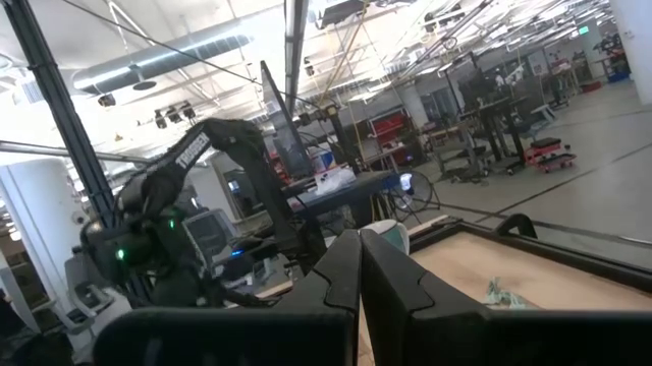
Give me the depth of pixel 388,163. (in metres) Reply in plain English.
Pixel 388,163 is at a depth of 4.51 meters.
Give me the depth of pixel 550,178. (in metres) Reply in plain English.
Pixel 550,178 is at a depth of 3.45 meters.
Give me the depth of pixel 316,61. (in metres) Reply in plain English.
Pixel 316,61 is at a depth of 4.43 meters.
